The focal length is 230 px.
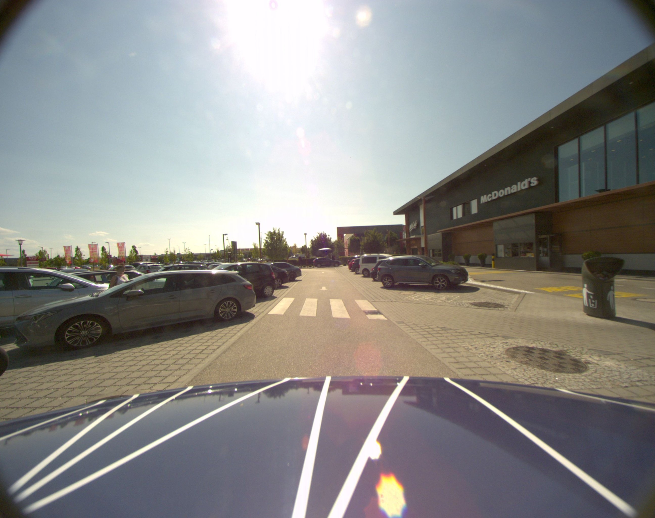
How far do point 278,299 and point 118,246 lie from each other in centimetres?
5706

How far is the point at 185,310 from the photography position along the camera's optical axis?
555 centimetres

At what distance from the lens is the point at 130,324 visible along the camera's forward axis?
16.0ft

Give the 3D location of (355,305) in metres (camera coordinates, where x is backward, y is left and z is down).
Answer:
(-8.86, -1.02, 1.68)

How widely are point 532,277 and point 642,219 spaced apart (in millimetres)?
4816

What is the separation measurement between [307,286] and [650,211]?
55.6 feet

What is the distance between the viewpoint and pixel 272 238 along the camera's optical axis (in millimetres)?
25979

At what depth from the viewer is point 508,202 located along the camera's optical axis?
18351 millimetres

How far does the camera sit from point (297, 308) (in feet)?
27.6

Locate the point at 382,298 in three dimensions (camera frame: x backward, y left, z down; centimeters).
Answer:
(-1016, -237, 161)

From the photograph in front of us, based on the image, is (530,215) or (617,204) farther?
(530,215)

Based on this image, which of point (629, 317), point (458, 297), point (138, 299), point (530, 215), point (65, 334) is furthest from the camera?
point (530, 215)

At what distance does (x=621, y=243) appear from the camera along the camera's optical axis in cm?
1145

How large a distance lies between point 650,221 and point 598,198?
212 centimetres

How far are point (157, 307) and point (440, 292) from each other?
33.4ft

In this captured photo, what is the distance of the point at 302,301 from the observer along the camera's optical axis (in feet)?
31.7

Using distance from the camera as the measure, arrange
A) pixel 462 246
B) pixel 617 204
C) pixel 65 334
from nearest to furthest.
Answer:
pixel 65 334, pixel 617 204, pixel 462 246

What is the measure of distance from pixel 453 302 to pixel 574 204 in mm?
10614

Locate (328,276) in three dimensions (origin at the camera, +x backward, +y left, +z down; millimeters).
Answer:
(-21906, 27, 1390)

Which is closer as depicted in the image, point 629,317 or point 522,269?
point 629,317

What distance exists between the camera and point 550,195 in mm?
14903

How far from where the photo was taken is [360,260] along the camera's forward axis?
1918 centimetres
